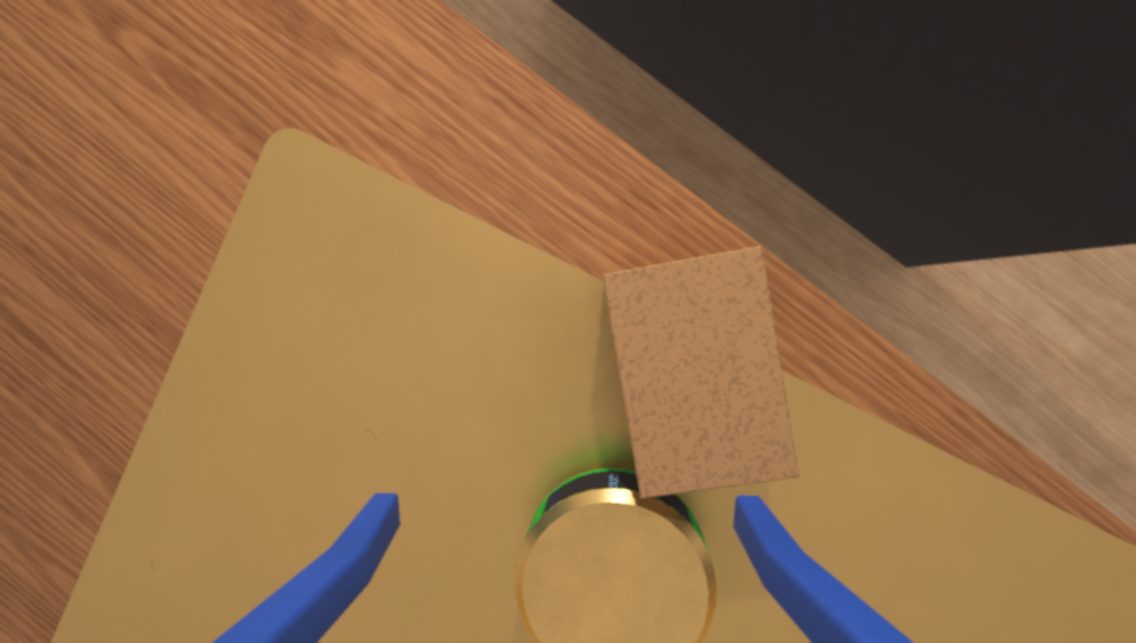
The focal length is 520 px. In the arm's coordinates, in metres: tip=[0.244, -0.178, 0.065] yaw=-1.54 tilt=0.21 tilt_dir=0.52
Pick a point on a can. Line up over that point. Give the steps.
Can: at (614, 565)
Going straight down, the gripper lands at: (592, 404)
Offset right in the picture ≈ 0.012 m
Offset up in the picture ≈ -0.059 m
Picture right, in the arm's axes = (cos(yaw), sin(yaw)) = (cos(-1.54), sin(-1.54)) = (0.031, -1.000)
Picture up, in the arm's axes = (-sin(yaw), cos(yaw)) = (1.000, 0.031)
Move = offset right × picture right + offset up × picture up = 0.012 × (0.031, -1.000) + (-0.059) × (1.000, 0.031) = (-0.059, -0.014) m
Target = tip + move = (0.244, -0.178) + (-0.059, -0.014) = (0.185, -0.192) m
Length of the move = √((-0.059)² + (-0.014)²) = 0.061 m
Lined up to begin with (within 0.02 m)? 0.061 ≥ 0.02, so no
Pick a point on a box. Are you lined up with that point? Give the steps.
Box: at (701, 373)
Going straight down, the gripper lands at: (592, 404)
Offset right in the picture ≈ 0.045 m
Offset up in the picture ≈ 0.023 m
Picture right, in the arm's axes = (cos(yaw), sin(yaw)) = (cos(-1.54), sin(-1.54)) = (0.031, -1.000)
Picture up, in the arm's axes = (-sin(yaw), cos(yaw)) = (1.000, 0.031)
Move = offset right × picture right + offset up × picture up = 0.045 × (0.031, -1.000) + 0.023 × (1.000, 0.031) = (0.024, -0.044) m
Target = tip + move = (0.244, -0.178) + (0.024, -0.044) = (0.268, -0.222) m
Length of the move = √(0.024² + (-0.044)²) = 0.050 m
Lined up (within 0.02 m)? 0.050 ≥ 0.02, so no
